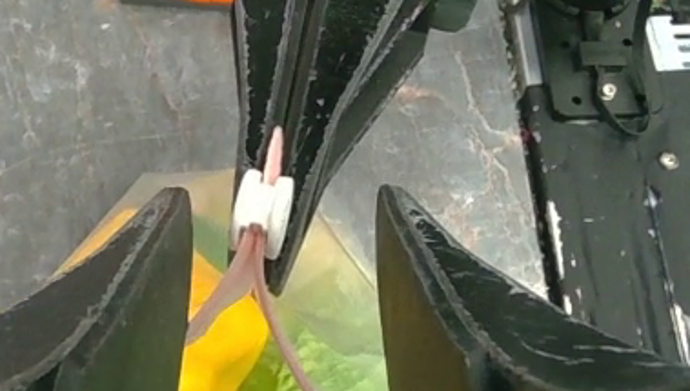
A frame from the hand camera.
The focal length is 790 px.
<question>Point (665,291) — depth in inches?</question>
<answer>18.4 in from the camera.</answer>
<question>Need to know the nearer one: point (6,264) or point (552,348).</question>
<answer>Point (552,348) is nearer.</answer>
<question>Camera-to-point (528,124) range in inches?</question>
<answer>19.6 in or so.</answer>
<question>Who's farther from the camera here, point (172,15) or point (157,366)?</question>
<answer>The farther one is point (172,15).</answer>
<question>In three-dimensional space, how far apart are point (172,15) and point (665,291) in inches?</question>
<answer>I get 13.7 in.</answer>
<question>the depth at point (101,126) in inches?</question>
<answer>19.1 in or so.</answer>
<question>Q: distance between point (157,366) and point (552,348) in inches?</question>
<answer>They're about 2.1 in apart.</answer>
